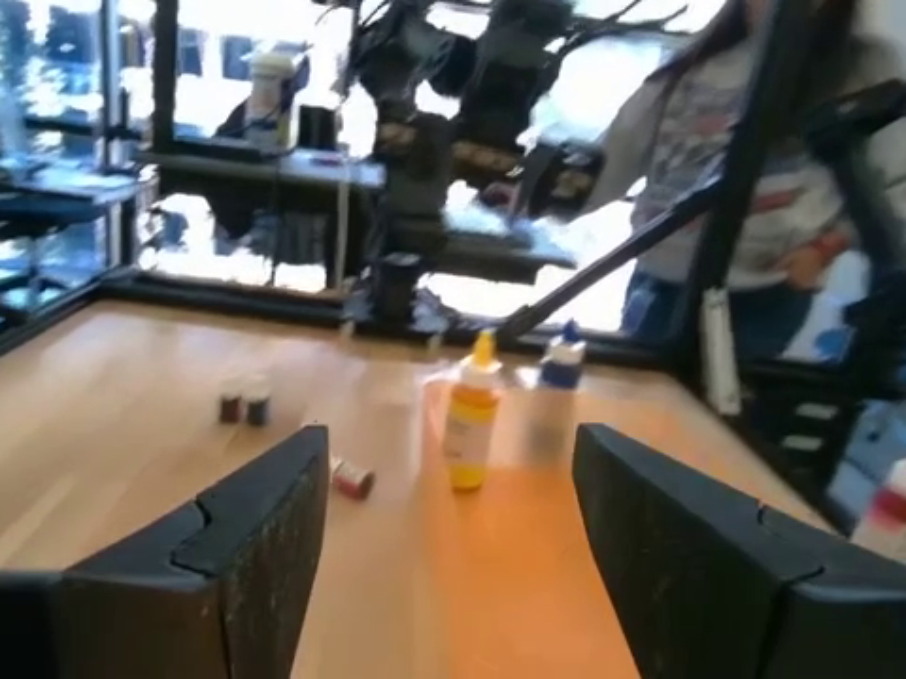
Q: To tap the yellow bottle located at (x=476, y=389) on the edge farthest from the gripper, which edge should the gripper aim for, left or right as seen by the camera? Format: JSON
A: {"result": "right"}
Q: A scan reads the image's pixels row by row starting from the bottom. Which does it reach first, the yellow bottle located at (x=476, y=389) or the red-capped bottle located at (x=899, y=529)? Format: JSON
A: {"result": "the red-capped bottle"}
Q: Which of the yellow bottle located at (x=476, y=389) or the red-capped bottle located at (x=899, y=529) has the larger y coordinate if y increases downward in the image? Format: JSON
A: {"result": "the red-capped bottle"}
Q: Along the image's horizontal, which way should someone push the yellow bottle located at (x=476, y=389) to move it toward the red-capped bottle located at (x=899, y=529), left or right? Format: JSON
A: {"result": "right"}
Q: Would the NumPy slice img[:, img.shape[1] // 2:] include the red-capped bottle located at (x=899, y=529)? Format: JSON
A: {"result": "yes"}
